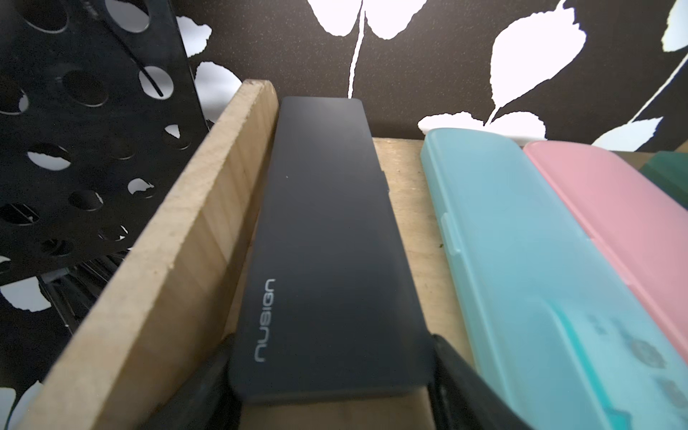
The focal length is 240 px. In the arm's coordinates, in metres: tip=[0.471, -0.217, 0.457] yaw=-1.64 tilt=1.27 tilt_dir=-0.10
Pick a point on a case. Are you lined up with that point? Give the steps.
Case: at (577, 357)
Spot straight below the gripper: (338, 345)
Gap right in the image ≈ 0.086 m
Gap up in the image ≈ -0.006 m
Image right, in the arm's axes = (cos(yaw), sin(yaw)) = (cos(-1.64), sin(-1.64)) = (-0.069, -0.998)
Image up, in the arm's axes = (-sin(yaw), cos(yaw)) = (0.998, -0.069)
Move = gap right × image right + gap up × image up = 0.086 × (-0.069, -0.998) + (-0.006) × (0.998, -0.069) = (-0.012, -0.085) m
Target = tip + move = (0.471, -0.217) + (-0.012, -0.085) = (0.459, -0.302) m
Length of the move = √((-0.012)² + (-0.085)²) = 0.086 m
Lined up (within 0.02 m)? 0.086 ≥ 0.02, so no
